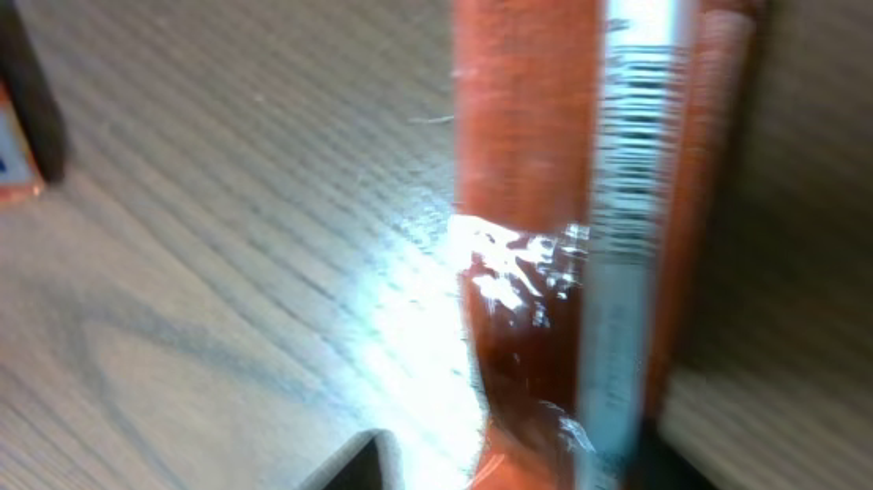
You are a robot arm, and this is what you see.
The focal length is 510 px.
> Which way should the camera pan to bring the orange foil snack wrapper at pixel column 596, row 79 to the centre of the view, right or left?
right
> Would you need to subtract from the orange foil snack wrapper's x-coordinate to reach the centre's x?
yes
